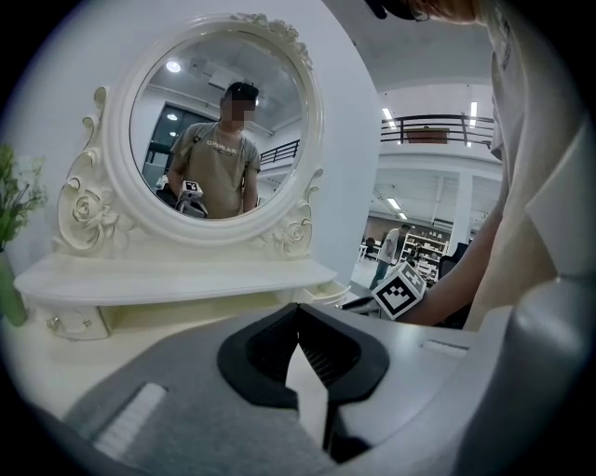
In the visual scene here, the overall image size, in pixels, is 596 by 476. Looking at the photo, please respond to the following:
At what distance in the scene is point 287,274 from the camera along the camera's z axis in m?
0.35

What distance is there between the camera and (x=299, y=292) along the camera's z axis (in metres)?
0.35

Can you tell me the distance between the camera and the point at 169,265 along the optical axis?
22.8 cm

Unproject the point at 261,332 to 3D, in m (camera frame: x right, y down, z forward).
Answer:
(-0.018, 0.050, 0.062)

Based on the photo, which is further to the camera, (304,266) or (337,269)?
(337,269)

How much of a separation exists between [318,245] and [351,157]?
18.05 inches

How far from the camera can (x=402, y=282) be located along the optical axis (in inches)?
7.83

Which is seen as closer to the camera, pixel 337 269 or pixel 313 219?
pixel 313 219

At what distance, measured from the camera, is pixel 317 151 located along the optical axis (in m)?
0.42

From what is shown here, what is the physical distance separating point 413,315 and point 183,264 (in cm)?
45.5

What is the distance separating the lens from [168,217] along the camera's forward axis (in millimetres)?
211

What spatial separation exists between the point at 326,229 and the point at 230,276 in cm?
43.4

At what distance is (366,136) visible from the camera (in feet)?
2.22

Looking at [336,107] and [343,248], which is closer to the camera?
[336,107]

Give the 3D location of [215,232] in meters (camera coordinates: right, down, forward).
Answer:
(-0.178, -0.005, 0.280)

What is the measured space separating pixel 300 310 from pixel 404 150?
330.0 centimetres

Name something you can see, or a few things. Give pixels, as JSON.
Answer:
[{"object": "oval mirror", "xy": [220, 130]}, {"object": "raised shelf", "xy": [167, 279]}]

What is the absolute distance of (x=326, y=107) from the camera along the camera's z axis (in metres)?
0.41
